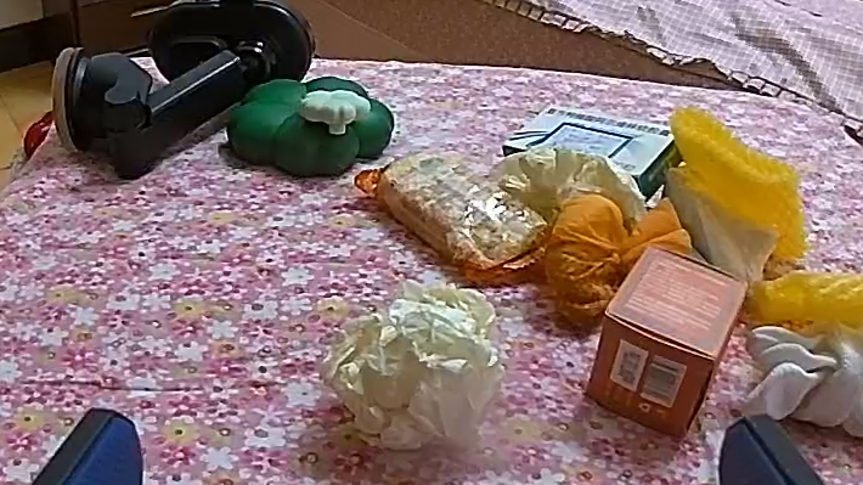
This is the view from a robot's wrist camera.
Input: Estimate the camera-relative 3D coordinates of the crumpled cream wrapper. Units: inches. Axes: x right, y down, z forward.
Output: [-0.3, 1.9, 9.0]
